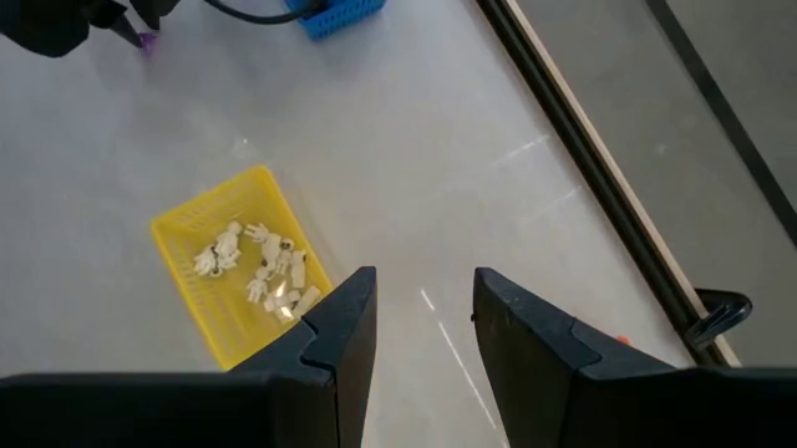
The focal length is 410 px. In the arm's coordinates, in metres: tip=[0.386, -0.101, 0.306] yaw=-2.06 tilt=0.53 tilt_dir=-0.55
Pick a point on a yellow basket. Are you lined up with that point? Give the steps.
Yellow basket: pixel (239, 327)
Going straight down, the gripper lands at: (396, 292)
Offset right in the picture ≈ -0.148 m
Offset up in the picture ≈ -0.035 m
Picture right, in the arm's axes = (cos(yaw), sin(yaw)) = (cos(-2.06), sin(-2.06)) = (-0.470, -0.883)
Picture up, in the arm's axes = (-sin(yaw), cos(yaw)) = (0.883, -0.470)
Move = offset right × picture right + offset up × picture up = -0.148 × (-0.470, -0.883) + (-0.035) × (0.883, -0.470) = (0.039, 0.147) m
Goal = tip + move = (0.386, -0.101) + (0.039, 0.147) = (0.425, 0.046) m
Length of the move = √(0.039² + 0.147²) = 0.152 m
Lined up (within 0.02 m)? 0.152 ≥ 0.02, so no
